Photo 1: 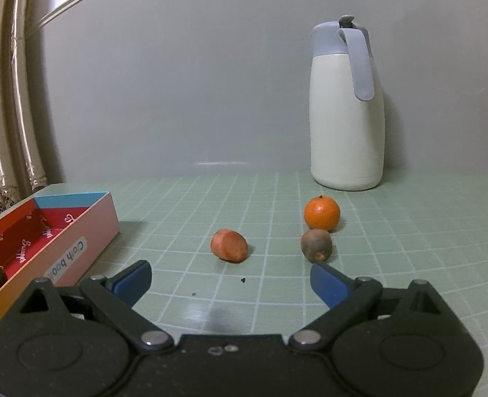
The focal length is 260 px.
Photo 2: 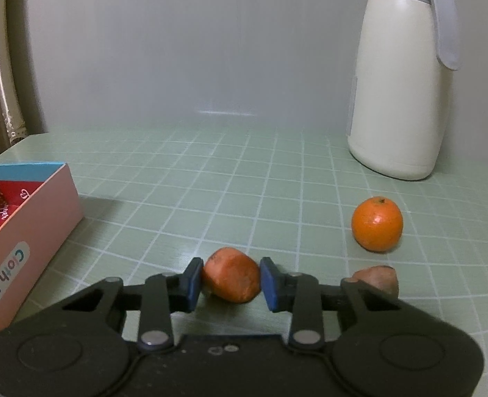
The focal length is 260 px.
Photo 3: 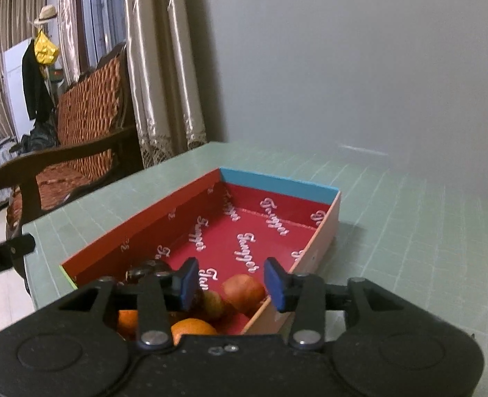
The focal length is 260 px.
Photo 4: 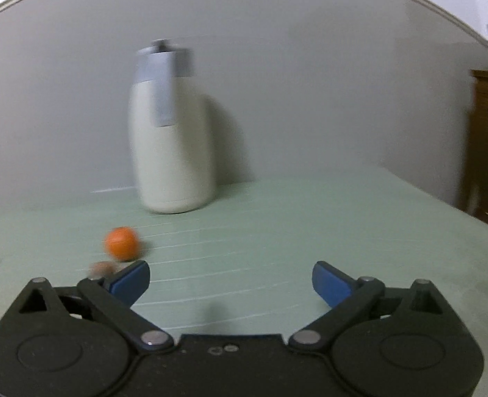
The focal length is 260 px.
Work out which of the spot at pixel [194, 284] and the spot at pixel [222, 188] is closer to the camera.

spot at pixel [194, 284]

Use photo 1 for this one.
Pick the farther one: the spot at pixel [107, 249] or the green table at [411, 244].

spot at pixel [107, 249]

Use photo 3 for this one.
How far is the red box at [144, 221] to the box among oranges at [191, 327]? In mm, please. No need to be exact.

143

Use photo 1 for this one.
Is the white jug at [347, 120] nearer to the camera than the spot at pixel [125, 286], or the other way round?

spot at pixel [125, 286]

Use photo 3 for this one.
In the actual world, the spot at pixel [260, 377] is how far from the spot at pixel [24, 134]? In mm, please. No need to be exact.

2513

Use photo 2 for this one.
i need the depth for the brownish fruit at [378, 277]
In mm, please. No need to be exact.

126

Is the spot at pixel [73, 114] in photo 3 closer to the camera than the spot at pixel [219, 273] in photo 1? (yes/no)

no

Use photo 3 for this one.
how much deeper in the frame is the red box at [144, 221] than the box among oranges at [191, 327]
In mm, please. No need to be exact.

108

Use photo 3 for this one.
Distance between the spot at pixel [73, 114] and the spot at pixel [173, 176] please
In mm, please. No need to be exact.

1251

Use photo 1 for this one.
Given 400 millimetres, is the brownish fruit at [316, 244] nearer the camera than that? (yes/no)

yes

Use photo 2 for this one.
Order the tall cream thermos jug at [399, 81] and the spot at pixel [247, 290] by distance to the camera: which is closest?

spot at pixel [247, 290]

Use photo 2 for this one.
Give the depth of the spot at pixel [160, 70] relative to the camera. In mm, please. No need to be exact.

394

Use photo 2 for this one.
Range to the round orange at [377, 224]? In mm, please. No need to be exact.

163

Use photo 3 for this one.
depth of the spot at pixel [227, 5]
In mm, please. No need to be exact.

539

